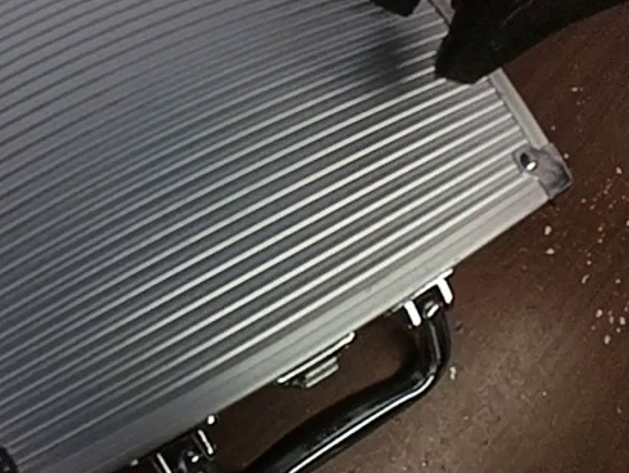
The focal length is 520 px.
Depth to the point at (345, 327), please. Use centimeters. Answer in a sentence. From the viewpoint of this photo, the point at (345, 327) is 12.8 cm away.
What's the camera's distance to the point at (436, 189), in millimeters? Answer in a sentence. The camera sees the point at (436, 189) at a depth of 144 mm.
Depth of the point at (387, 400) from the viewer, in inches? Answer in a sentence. The range from the camera to the point at (387, 400) is 7.3 in.
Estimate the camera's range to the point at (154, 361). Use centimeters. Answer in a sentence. From the lens, the point at (154, 361) is about 11.6 cm away.
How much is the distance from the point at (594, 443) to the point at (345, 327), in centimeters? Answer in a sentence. The actual distance between the point at (594, 443) and the point at (345, 327) is close to 16.3 cm.
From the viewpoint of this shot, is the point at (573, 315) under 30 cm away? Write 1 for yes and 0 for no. 1
